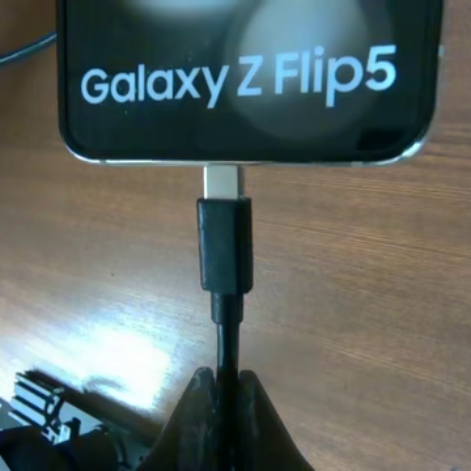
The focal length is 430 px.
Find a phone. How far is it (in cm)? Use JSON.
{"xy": [204, 80], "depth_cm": 7.8}
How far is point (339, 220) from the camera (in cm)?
39.1
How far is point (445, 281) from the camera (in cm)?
34.0
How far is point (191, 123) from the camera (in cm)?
8.0
